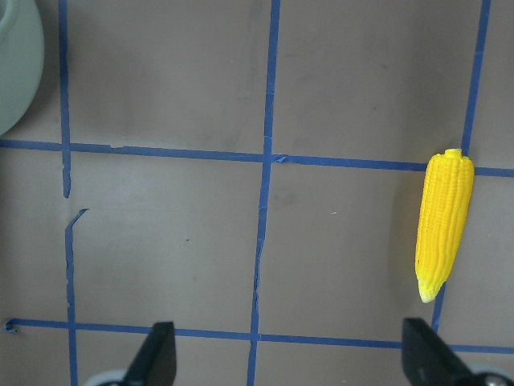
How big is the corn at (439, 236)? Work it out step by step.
Real size ≈ 18.4 cm
Endpoints: (430, 300), (453, 149)
Apparent size = √((453 - 430)² + (300 - 149)²) = 153 px
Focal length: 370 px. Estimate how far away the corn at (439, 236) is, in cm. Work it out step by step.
Distance = focal length · real size / apparent size = 370 · 18.4 / 153 = 44.5 cm
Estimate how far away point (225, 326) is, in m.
0.497
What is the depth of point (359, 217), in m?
0.465
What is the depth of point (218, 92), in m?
0.437
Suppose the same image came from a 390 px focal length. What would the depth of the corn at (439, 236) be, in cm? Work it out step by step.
Distance = focal length · real size / apparent size = 390 · 18.4 / 153 = 46.9 cm
